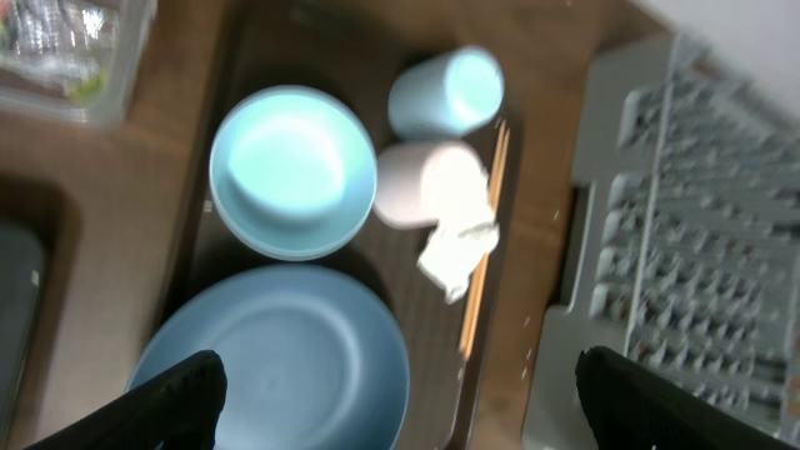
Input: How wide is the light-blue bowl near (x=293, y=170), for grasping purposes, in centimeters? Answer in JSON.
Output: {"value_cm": 11.8}
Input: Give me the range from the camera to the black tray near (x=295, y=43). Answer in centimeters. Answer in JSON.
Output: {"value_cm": 33.5}
